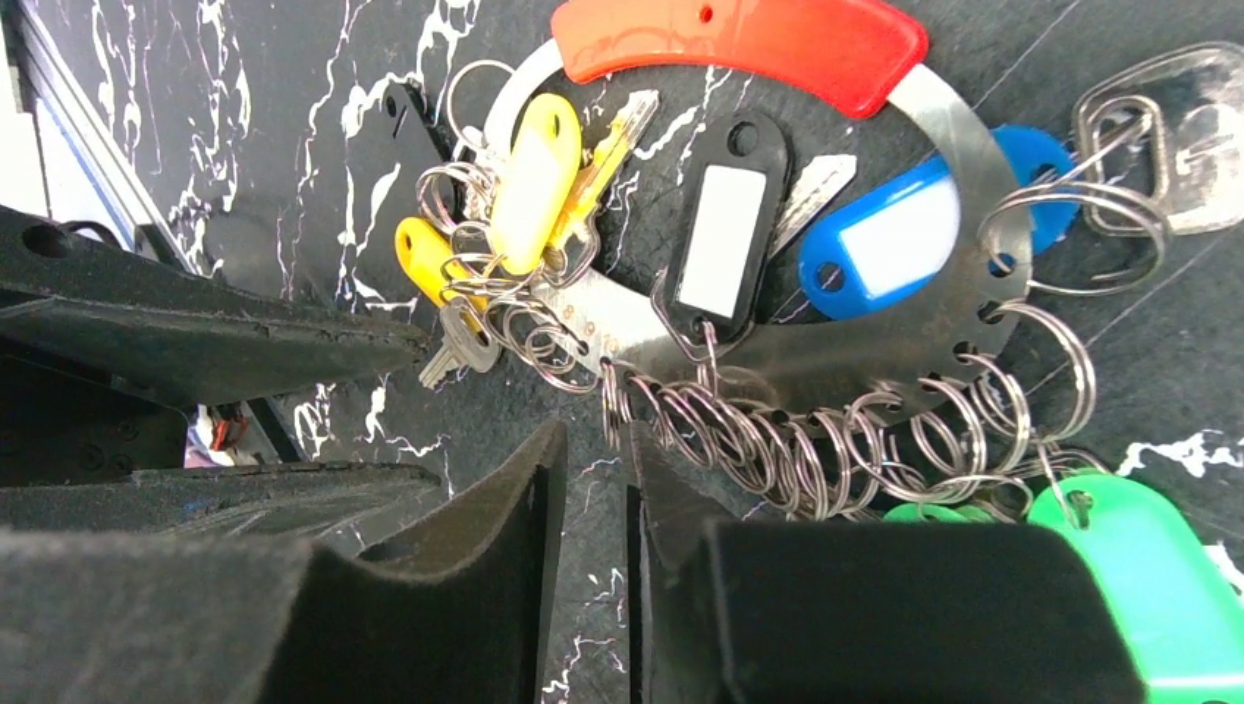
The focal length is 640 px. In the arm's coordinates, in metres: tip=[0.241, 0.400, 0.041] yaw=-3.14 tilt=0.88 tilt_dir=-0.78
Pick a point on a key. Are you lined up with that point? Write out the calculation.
Key: pixel (577, 220)
Spot straight below the gripper: (640, 410)
Error right in the picture ≈ -0.014 m
Error up in the picture ≈ 0.047 m
Picture right, in the arm's axes = (cos(yaw), sin(yaw)) = (cos(-3.14), sin(-3.14)) = (-1.000, -0.002)
Picture up, in the arm's axes = (-sin(yaw), cos(yaw)) = (0.002, -1.000)
Move = error right · picture right + error up · picture up = -0.014 · (-1.000, -0.002) + 0.047 · (0.002, -1.000) = (0.014, -0.047) m
Goal = tip + move = (0.241, 0.400) + (0.014, -0.047) = (0.255, 0.353) m
Length of the move = √(0.014² + (-0.047)²) = 0.049 m
Lined up (within 0.02 m)? 0.049 ≥ 0.02, so no
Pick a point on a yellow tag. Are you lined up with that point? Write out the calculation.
Yellow tag: pixel (542, 167)
Spot straight below the gripper: (640, 410)
Error right in the picture ≈ -0.022 m
Error up in the picture ≈ 0.059 m
Picture right, in the arm's axes = (cos(yaw), sin(yaw)) = (cos(-3.14), sin(-3.14)) = (-1.000, -0.002)
Picture up, in the arm's axes = (-sin(yaw), cos(yaw)) = (0.002, -1.000)
Move = error right · picture right + error up · picture up = -0.022 · (-1.000, -0.002) + 0.059 · (0.002, -1.000) = (0.022, -0.059) m
Goal = tip + move = (0.241, 0.400) + (0.022, -0.059) = (0.263, 0.341) m
Length of the move = √(0.022² + (-0.059)²) = 0.063 m
Lined up (within 0.02 m)? 0.063 ≥ 0.02, so no
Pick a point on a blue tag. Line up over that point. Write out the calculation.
Blue tag: pixel (883, 238)
Spot straight below the gripper: (640, 410)
Error right in the picture ≈ 0.055 m
Error up in the picture ≈ 0.047 m
Picture right, in the arm's axes = (cos(yaw), sin(yaw)) = (cos(-3.14), sin(-3.14)) = (-1.000, -0.002)
Picture up, in the arm's axes = (-sin(yaw), cos(yaw)) = (0.002, -1.000)
Move = error right · picture right + error up · picture up = 0.055 · (-1.000, -0.002) + 0.047 · (0.002, -1.000) = (-0.055, -0.047) m
Goal = tip + move = (0.241, 0.400) + (-0.055, -0.047) = (0.186, 0.353) m
Length of the move = √((-0.055)² + (-0.047)²) = 0.072 m
Lined up before moving (within 0.02 m)? 0.072 ≥ 0.02, so no
